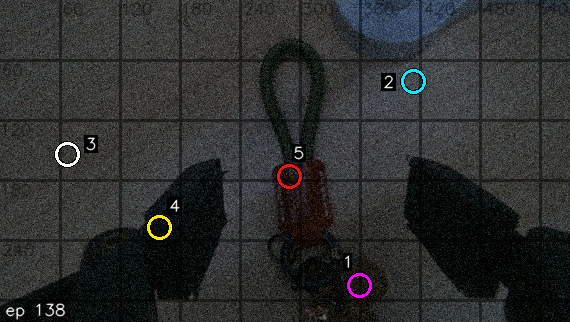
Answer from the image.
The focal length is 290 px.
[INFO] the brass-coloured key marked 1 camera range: 127 millimetres
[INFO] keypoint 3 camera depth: 156 millimetres
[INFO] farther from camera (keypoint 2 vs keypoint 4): Keypoint 2
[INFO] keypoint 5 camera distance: 136 millimetres
